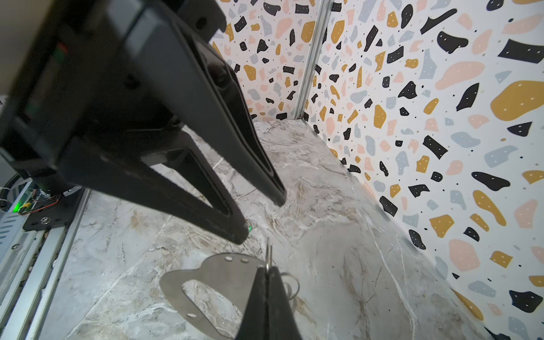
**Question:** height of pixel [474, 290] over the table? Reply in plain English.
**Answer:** Measured up from the table, pixel [474, 290] is at 0.021 m.

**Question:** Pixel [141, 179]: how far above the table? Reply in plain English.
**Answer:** Measured up from the table, pixel [141, 179] is at 0.333 m.

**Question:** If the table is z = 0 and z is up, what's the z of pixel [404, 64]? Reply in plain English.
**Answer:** Relative to the table, the height of pixel [404, 64] is 0.313 m.

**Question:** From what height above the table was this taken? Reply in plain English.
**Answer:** The lens's height over the table is 0.393 m.

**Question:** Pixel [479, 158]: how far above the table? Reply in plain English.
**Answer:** Pixel [479, 158] is 0.225 m above the table.

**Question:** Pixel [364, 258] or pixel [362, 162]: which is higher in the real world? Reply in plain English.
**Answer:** Of pixel [364, 258] and pixel [362, 162], pixel [362, 162] is higher.

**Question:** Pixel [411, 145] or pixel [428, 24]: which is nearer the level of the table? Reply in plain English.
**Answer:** Of pixel [411, 145] and pixel [428, 24], pixel [411, 145] is lower.

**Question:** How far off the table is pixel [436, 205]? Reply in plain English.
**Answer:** Measured up from the table, pixel [436, 205] is at 0.100 m.

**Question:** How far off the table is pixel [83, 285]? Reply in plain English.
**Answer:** Pixel [83, 285] is 0.000 m above the table.

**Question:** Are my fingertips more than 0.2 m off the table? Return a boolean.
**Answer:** True.

